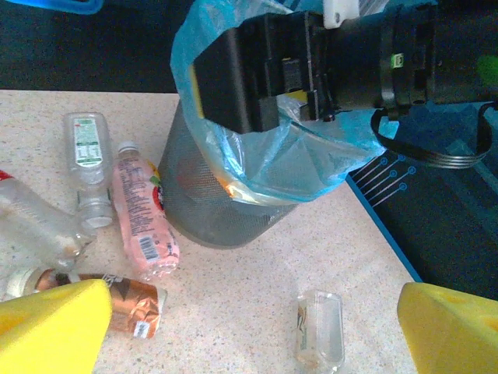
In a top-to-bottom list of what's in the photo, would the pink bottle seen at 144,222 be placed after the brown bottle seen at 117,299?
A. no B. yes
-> A
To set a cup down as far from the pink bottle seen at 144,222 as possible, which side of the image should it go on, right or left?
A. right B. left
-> A
